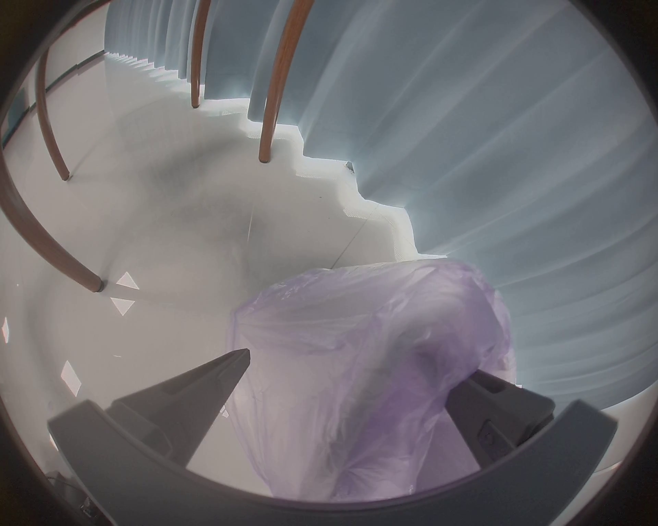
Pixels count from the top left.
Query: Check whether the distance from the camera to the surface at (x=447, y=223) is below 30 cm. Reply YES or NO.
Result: NO.
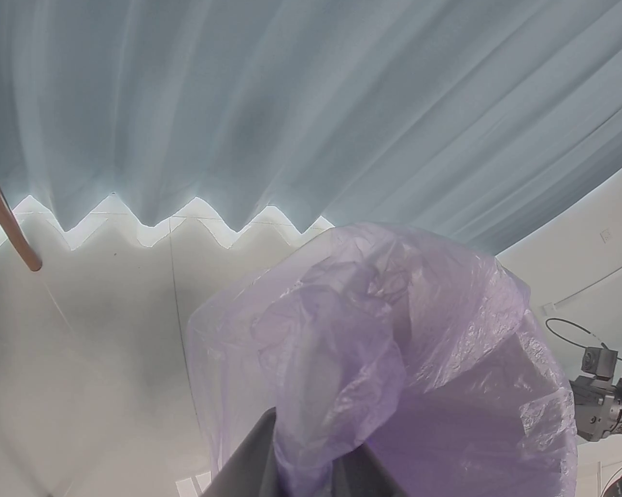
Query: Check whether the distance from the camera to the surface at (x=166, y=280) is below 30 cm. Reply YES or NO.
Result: NO.
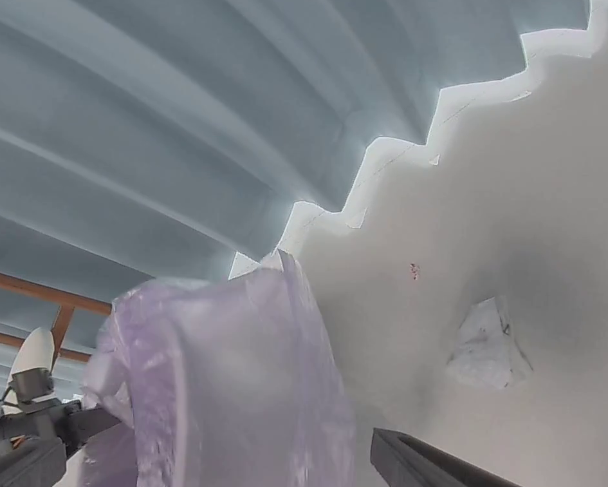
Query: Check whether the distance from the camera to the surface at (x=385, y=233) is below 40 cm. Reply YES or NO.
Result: NO.
